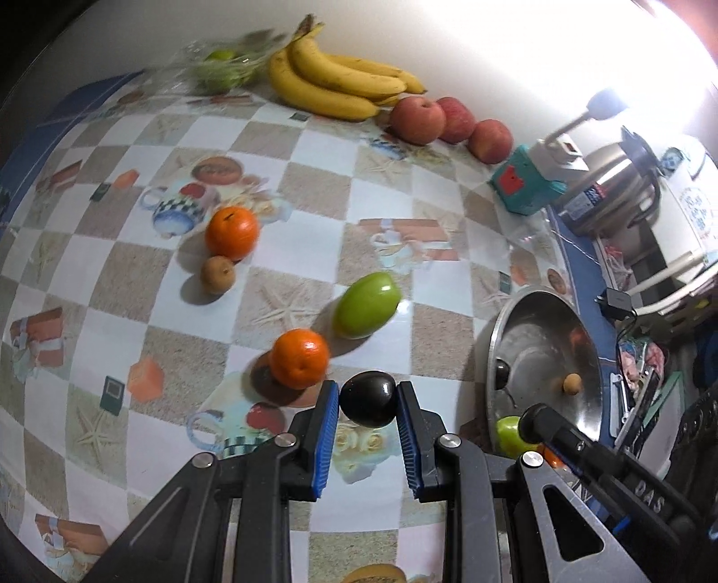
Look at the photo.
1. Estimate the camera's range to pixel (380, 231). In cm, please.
24.2 cm
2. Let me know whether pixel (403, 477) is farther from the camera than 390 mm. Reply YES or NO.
NO
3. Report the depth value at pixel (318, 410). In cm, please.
9.7 cm
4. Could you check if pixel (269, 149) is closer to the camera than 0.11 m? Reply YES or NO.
NO
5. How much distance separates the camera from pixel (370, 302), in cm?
17.8 cm
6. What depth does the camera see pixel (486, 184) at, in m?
0.344 m
